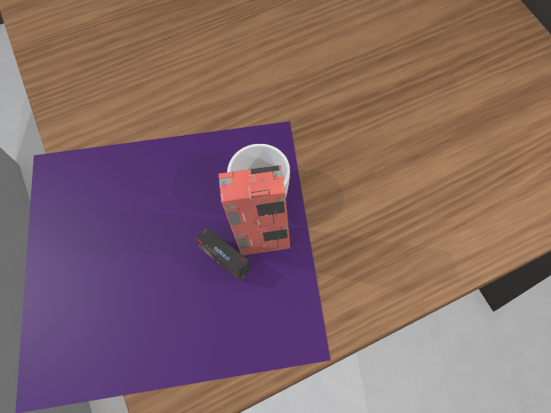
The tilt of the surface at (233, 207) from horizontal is 90 deg.
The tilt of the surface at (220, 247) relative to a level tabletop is 0 deg.
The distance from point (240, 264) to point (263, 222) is 3 in.
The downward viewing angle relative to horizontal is 66 deg.
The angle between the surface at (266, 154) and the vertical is 4 deg.
